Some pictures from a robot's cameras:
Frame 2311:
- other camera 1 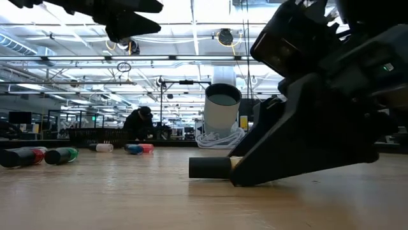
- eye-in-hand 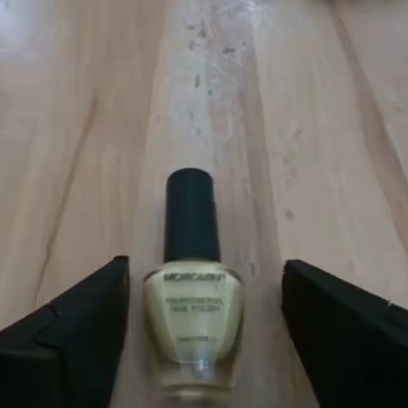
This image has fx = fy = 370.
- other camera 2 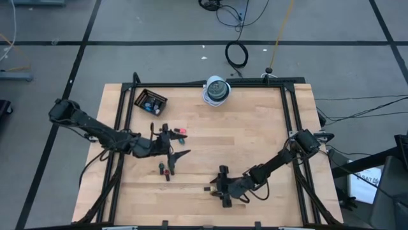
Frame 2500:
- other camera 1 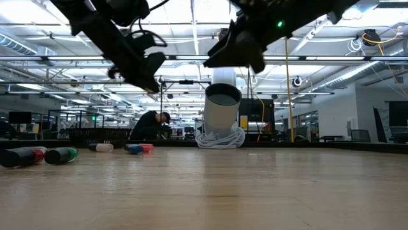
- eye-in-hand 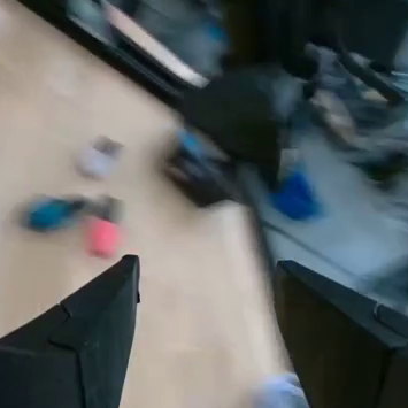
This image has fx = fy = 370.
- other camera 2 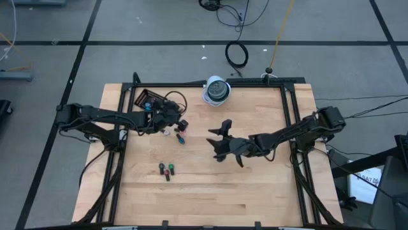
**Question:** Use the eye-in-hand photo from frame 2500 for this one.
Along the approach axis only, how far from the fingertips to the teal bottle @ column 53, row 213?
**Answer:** 17.1 cm.

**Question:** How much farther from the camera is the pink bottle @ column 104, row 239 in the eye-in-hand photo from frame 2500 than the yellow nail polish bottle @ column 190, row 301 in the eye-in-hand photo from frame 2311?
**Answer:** 22.7 cm.

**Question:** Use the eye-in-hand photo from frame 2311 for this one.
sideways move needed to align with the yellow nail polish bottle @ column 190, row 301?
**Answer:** Left by 0.5 cm.

